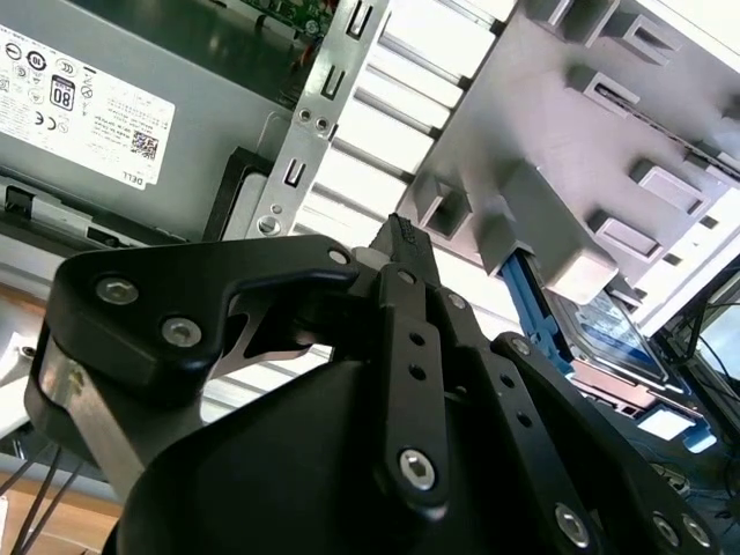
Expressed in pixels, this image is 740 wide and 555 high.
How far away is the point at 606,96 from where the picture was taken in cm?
29.4

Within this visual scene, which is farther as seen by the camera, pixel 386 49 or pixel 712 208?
pixel 712 208

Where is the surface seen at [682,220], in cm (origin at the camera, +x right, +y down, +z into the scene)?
(25.0, -4.3, 36.0)

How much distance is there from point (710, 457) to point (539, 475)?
2193mm

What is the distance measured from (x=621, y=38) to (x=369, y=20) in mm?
208

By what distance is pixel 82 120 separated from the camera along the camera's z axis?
0.184 meters

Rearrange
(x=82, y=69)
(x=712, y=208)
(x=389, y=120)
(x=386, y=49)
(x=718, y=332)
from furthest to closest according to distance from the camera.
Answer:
(x=718, y=332)
(x=712, y=208)
(x=389, y=120)
(x=386, y=49)
(x=82, y=69)

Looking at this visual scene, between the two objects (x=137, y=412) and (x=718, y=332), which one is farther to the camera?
(x=718, y=332)

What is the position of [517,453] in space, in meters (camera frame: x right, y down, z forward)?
(0.024, 0.029, 0.074)

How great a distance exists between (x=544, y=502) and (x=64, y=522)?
1.070m

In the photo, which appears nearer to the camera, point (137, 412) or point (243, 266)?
point (137, 412)

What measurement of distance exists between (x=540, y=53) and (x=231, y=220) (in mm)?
238

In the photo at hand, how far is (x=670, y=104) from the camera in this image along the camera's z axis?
0.314 metres

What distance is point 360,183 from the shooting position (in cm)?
36.0

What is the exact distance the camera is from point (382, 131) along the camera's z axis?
0.338m

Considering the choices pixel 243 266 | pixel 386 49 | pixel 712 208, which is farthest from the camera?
pixel 712 208

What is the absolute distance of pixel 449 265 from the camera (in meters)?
0.399

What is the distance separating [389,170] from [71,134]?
0.717 ft

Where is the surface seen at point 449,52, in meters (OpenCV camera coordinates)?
(0.054, -0.150, 0.308)

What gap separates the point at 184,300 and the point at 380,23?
0.391 ft

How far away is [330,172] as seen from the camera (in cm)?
35.6

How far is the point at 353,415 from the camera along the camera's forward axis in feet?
0.254

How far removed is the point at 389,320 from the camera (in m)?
0.095
